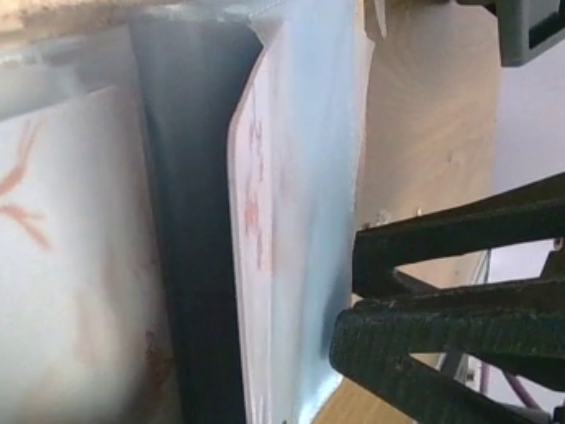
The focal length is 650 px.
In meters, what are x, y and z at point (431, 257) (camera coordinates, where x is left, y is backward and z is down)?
(-0.038, -0.165, 0.012)

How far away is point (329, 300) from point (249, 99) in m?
0.069

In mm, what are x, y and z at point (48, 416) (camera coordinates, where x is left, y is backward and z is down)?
(27, -71, 23)

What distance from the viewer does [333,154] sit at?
0.441 feet

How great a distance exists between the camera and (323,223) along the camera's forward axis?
5.32 inches

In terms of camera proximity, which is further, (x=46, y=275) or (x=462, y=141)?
(x=462, y=141)

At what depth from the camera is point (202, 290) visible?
0.328 ft

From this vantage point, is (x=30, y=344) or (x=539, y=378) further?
(x=539, y=378)

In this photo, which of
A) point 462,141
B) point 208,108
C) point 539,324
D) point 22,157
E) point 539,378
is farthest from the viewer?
point 462,141

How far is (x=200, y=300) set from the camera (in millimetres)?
100

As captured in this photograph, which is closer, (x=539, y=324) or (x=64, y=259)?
(x=64, y=259)

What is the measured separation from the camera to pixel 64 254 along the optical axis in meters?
0.071

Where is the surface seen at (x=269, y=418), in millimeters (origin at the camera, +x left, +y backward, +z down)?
(2, -107, 35)

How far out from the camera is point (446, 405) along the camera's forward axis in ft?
0.450

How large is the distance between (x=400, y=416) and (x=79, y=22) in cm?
26.8

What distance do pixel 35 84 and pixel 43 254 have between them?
0.70 inches

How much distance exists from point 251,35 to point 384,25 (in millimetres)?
101

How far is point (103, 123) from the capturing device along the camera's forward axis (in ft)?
0.247

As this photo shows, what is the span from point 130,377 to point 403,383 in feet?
0.235

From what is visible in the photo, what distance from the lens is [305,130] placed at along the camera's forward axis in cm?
12.0

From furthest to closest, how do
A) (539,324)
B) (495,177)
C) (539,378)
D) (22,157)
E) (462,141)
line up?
(495,177) > (462,141) > (539,378) > (539,324) > (22,157)

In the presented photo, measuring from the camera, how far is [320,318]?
0.463 ft

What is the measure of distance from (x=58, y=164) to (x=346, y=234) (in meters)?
0.090
